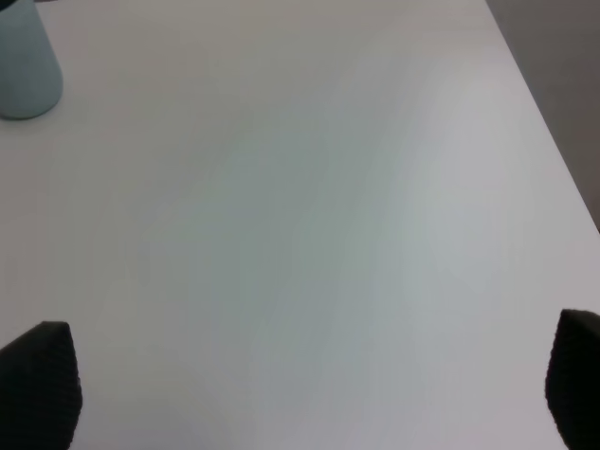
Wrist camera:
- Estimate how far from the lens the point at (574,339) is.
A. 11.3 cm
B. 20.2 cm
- A.
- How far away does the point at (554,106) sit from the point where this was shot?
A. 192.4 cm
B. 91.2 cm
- B.
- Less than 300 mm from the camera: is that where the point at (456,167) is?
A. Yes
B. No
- B.
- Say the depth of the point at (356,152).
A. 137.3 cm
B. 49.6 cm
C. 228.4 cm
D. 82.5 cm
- B.
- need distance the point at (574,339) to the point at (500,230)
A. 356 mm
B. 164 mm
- A.
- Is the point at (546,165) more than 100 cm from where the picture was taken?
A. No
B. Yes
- A.
